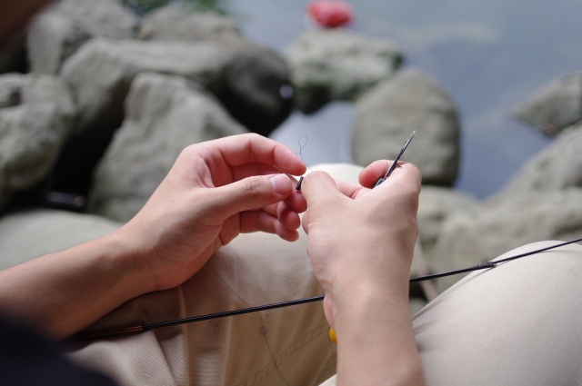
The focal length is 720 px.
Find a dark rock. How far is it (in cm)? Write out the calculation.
Pixel: (407, 117)
Edge pixels: (362, 96), (458, 158)
Size in the image = sqrt((458 - 362)^2 + (158 - 96)^2) = 114 px
Physical size: about 29.6 cm
Depth = focal length * physical size / size in the image = 720 * 29.6 / 114 = 186.9 cm
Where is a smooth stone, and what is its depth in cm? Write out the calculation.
Pixel: (154, 142)
Edge pixels: (94, 212), (197, 89)
Size in the image = sqrt((197 - 94)^2 + (212 - 89)^2) = 160 px
Physical size: about 36.5 cm
Depth = focal length * physical size / size in the image = 720 * 36.5 / 160 = 164.2 cm
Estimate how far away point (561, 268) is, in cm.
88.8
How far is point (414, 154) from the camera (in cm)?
178.2
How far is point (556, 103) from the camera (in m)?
1.815
